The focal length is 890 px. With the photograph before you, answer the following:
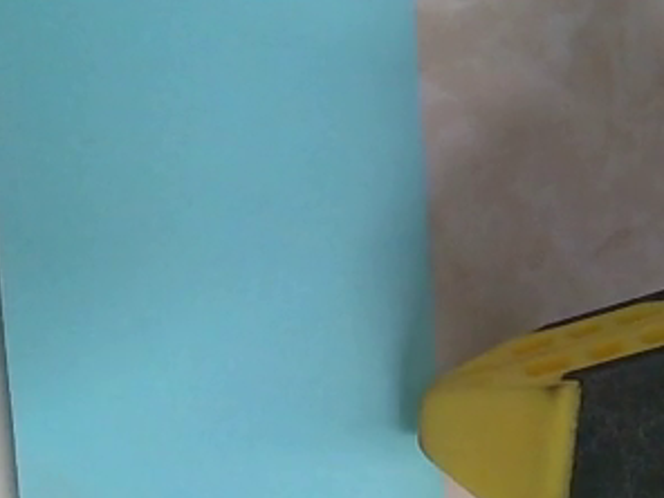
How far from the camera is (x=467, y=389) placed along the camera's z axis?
0.178 meters

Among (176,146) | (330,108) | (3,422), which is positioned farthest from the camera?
(330,108)

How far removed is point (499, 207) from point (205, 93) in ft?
0.291

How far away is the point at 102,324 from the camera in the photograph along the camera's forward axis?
0.161 meters

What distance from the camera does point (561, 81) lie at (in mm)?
247

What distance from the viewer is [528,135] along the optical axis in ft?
0.780

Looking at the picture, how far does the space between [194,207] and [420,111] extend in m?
0.067

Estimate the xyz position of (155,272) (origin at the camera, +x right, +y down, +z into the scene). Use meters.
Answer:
(-0.033, 0.005, 0.169)

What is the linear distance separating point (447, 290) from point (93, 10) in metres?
0.104

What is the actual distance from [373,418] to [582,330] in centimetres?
5.1

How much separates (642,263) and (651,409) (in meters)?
0.121

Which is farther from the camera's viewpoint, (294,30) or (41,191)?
(294,30)

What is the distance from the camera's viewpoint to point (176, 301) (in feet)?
0.561

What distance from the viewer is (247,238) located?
0.182m

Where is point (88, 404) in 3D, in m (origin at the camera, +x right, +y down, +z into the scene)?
(-0.044, 0.028, 0.159)

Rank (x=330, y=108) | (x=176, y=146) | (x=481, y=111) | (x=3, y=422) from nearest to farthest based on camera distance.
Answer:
(x=3, y=422) < (x=176, y=146) < (x=330, y=108) < (x=481, y=111)

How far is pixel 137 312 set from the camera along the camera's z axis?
16.6cm

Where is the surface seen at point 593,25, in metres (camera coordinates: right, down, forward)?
(0.076, -0.064, 0.258)

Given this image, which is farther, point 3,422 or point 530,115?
point 530,115

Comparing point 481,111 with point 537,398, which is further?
point 481,111

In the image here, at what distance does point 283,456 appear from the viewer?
185mm

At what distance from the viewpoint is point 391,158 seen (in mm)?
207
